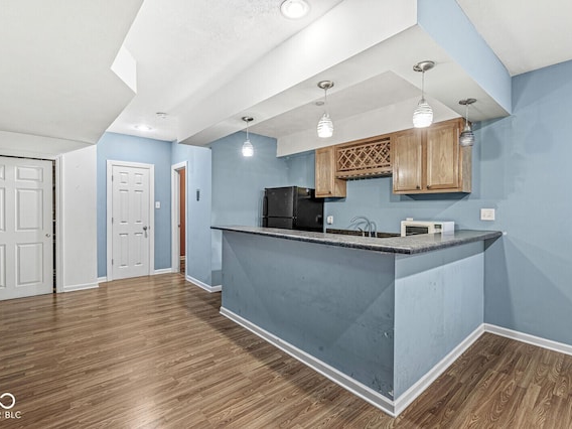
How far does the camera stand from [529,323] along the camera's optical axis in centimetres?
289

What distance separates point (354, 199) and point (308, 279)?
2257 mm

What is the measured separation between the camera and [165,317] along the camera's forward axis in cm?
352

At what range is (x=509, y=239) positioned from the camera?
298 centimetres

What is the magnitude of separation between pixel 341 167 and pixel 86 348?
141 inches

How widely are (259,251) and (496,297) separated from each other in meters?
2.46

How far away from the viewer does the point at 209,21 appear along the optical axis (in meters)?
2.16

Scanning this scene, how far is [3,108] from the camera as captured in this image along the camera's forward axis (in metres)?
2.93

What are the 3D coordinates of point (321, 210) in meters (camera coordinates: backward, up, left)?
(-4.89, 0.06, -0.58)

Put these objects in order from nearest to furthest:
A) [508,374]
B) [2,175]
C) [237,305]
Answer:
[508,374]
[237,305]
[2,175]

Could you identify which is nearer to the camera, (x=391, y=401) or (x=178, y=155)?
(x=391, y=401)

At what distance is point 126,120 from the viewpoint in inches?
179

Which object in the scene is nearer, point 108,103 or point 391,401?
point 391,401

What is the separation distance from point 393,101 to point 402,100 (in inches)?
3.8

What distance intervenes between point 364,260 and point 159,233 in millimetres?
4810

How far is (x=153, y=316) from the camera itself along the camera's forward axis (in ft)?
11.7

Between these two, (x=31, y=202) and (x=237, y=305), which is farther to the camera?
(x=31, y=202)

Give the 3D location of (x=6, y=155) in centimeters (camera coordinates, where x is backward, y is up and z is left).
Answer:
(-413, 81, 386)

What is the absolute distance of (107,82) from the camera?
2.33m

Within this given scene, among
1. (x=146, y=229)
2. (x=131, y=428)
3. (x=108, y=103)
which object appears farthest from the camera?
(x=146, y=229)

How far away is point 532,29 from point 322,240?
7.14 feet

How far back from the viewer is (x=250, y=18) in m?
2.12

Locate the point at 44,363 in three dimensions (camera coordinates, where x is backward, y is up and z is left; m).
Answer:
(-2.48, -1.23, 1.99)
